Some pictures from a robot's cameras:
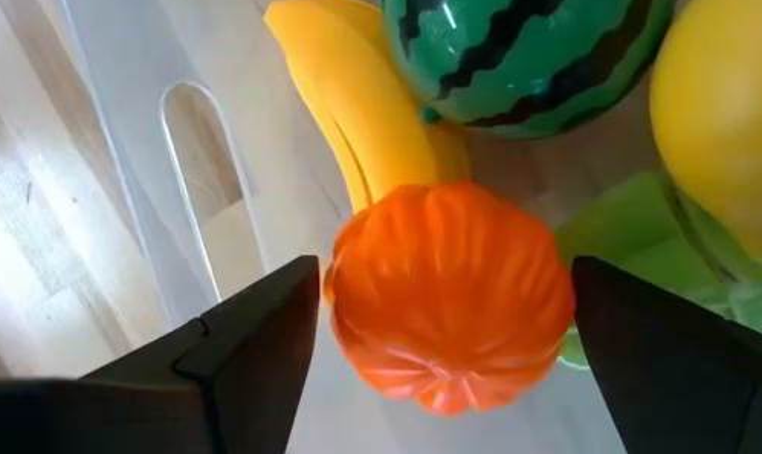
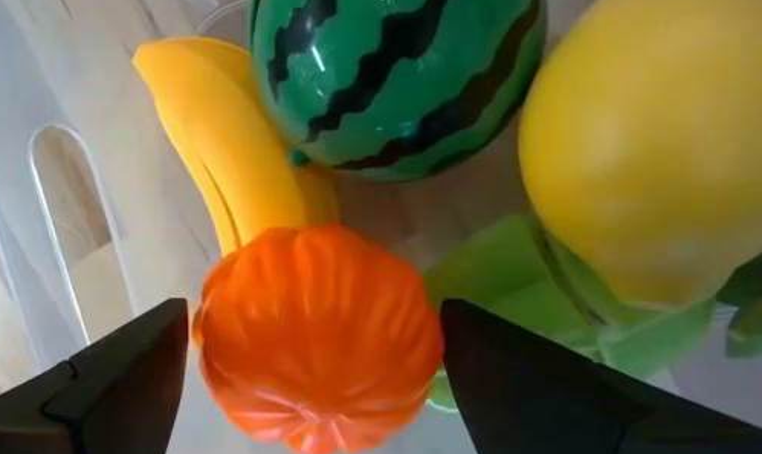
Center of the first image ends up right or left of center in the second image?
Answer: left
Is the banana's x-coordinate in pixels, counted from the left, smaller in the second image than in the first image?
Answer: yes
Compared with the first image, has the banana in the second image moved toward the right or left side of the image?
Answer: left
